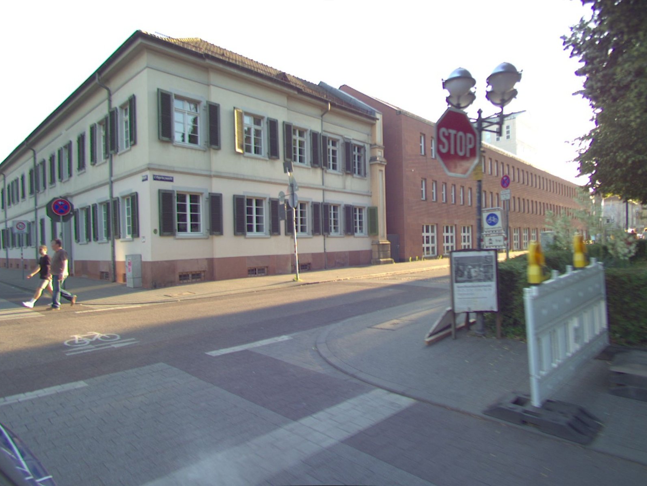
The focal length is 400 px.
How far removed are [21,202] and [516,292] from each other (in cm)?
3534

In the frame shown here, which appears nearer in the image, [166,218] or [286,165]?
[166,218]

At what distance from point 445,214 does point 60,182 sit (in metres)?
24.4

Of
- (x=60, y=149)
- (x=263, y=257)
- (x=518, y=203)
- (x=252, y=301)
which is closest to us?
(x=252, y=301)

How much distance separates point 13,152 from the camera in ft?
95.9

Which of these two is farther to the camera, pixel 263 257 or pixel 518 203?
pixel 518 203

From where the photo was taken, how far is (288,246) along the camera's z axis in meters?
18.6

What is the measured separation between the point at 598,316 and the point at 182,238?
13.3m

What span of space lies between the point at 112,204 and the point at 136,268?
357 centimetres

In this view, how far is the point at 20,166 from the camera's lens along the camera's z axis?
30.2m

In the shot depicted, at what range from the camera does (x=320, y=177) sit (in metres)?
20.4

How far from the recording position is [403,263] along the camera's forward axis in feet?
84.0

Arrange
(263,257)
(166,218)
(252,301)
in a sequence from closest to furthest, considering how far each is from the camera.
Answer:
(252,301), (166,218), (263,257)

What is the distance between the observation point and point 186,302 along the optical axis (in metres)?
11.1

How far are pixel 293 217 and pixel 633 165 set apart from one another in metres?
13.9

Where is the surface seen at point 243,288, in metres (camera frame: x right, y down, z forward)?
(-2.76, 1.52, 13.94)

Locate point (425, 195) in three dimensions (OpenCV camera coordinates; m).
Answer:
(7.07, -3.19, 27.82)

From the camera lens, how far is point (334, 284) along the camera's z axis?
14273mm

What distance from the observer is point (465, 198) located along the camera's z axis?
3209 cm

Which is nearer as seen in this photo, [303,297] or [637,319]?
[637,319]

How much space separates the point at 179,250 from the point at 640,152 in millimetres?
18777

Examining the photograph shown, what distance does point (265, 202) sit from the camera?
701 inches

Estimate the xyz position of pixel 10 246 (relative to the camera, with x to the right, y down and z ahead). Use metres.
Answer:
(-25.97, 0.24, 34.05)
